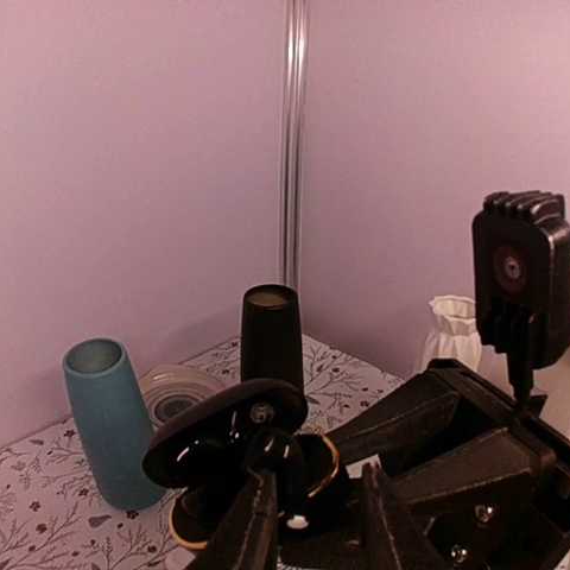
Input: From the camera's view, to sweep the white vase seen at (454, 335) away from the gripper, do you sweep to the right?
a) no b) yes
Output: b)
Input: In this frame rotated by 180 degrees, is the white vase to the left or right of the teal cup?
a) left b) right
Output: a)
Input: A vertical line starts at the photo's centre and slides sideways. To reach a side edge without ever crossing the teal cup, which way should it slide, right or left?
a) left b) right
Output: b)
